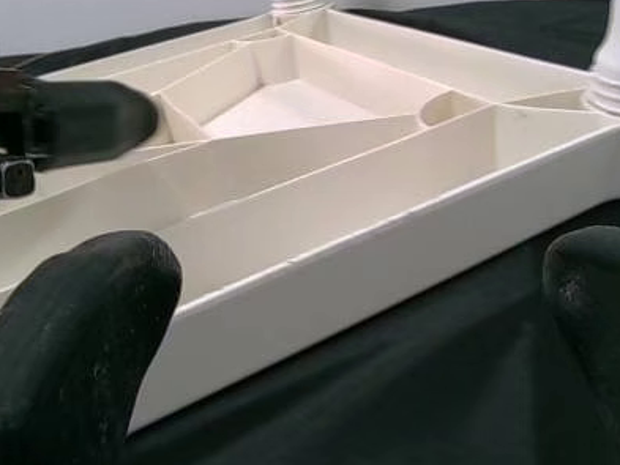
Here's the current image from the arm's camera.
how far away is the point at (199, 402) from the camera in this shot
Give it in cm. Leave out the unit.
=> 19.8
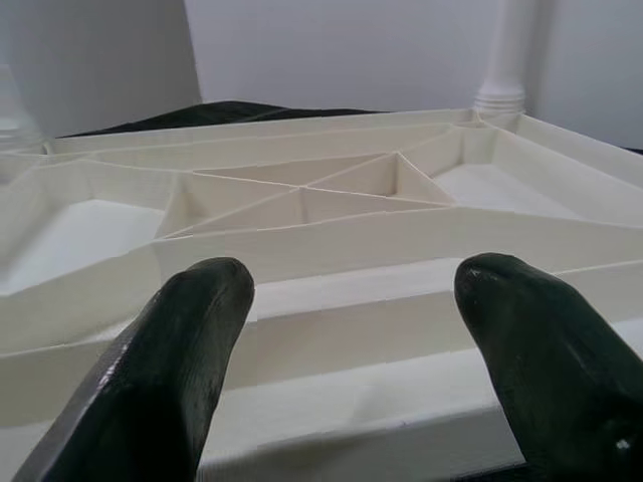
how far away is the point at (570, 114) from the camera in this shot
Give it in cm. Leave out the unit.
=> 37.2
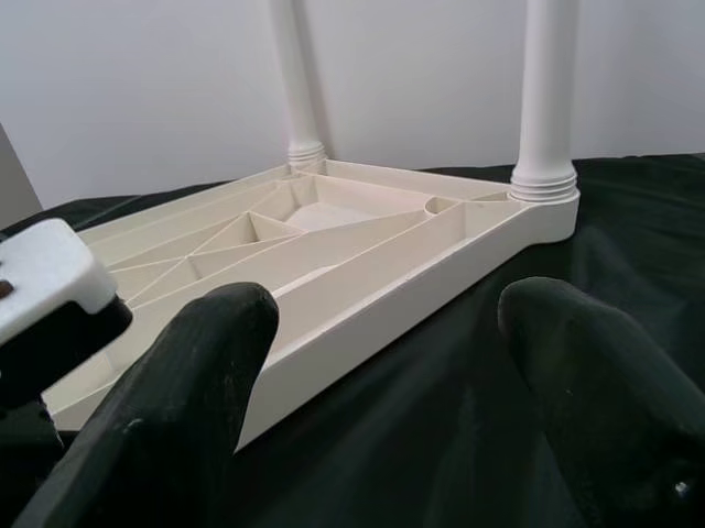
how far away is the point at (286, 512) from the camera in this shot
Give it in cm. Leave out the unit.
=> 16.7
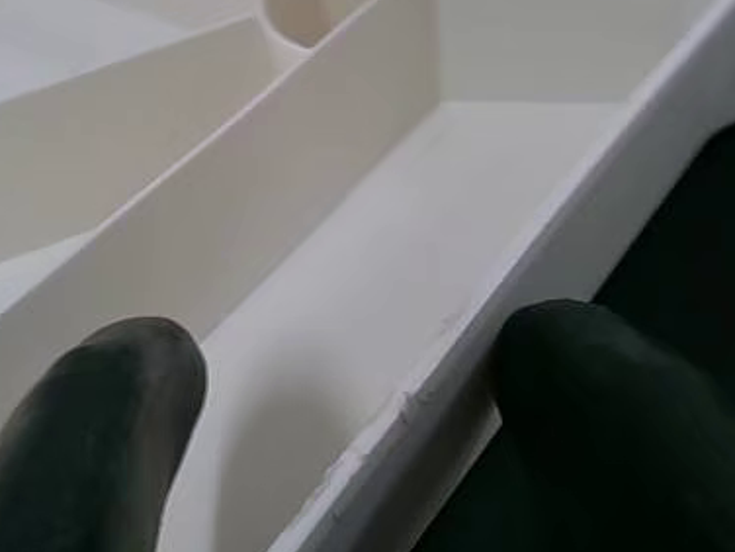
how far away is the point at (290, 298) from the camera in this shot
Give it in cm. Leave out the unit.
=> 14.9
